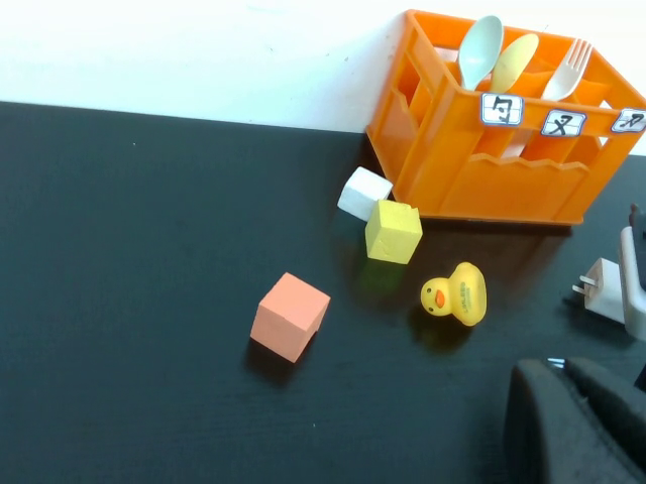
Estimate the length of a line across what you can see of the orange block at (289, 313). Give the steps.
Physical size ≈ 5.1 cm
Edges: (270, 348), (307, 284)
Apparent size = √((307 − 270)² + (348 − 284)²) = 74 px
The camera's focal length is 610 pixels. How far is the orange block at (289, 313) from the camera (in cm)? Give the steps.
Depth = focal length × physical size / apparent size = 610 × 5.1 / 74 = 42.0 cm
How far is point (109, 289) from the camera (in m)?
0.427
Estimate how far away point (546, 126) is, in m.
0.520
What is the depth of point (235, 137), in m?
0.604
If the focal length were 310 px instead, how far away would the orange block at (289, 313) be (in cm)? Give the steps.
Depth = focal length × physical size / apparent size = 310 × 5.1 / 74 = 21.4 cm
